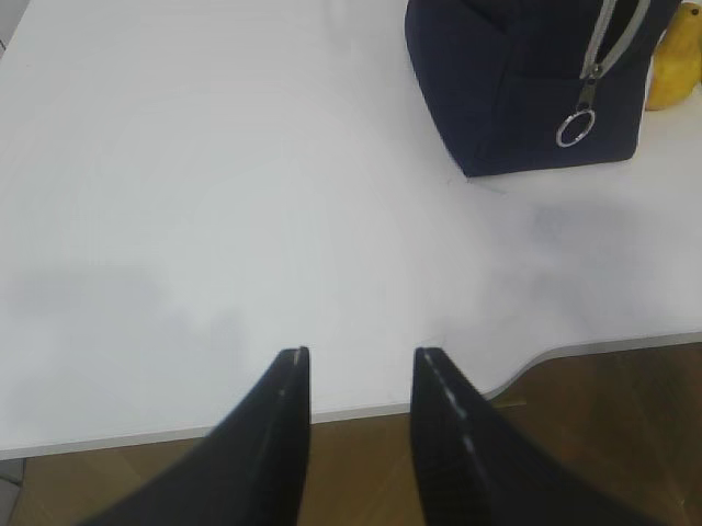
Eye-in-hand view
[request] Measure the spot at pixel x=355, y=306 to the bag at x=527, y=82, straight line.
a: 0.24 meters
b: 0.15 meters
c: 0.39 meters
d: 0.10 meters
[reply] b: 0.15 meters
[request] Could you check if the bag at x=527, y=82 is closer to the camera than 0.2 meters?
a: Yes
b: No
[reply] b: No
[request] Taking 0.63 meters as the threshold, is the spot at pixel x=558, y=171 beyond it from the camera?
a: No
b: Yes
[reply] a: No
